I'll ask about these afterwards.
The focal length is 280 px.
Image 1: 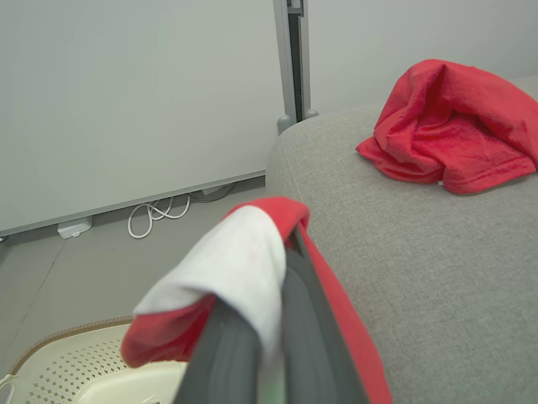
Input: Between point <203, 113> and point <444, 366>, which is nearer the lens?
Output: Point <444, 366>.
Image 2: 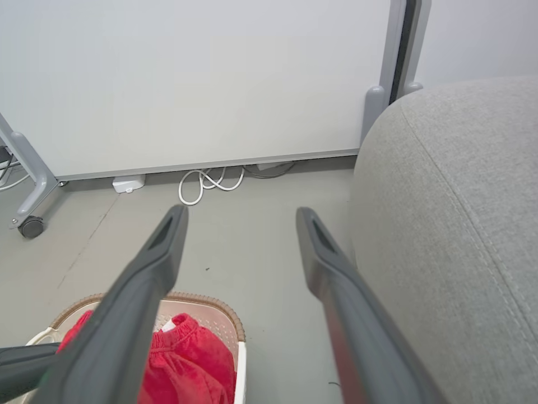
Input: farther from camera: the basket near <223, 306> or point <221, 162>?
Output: Point <221, 162>.
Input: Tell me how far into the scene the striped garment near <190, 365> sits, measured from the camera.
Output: 37.4 cm.
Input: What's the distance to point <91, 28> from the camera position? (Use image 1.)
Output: 55.0 cm.
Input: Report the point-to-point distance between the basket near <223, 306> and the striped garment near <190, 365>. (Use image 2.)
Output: 10.2 cm.
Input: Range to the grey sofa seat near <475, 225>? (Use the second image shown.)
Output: 20.9 cm.
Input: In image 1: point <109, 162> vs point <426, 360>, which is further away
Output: Point <109, 162>.
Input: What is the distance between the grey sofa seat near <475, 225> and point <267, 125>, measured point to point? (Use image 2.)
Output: 54.6 cm.
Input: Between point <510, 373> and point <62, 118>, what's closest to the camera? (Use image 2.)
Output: Point <510, 373>.
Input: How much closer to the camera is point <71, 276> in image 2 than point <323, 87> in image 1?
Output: 11.2 cm.
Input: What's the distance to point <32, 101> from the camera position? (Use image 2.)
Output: 62.7 cm.
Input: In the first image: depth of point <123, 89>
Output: 63.5 cm.
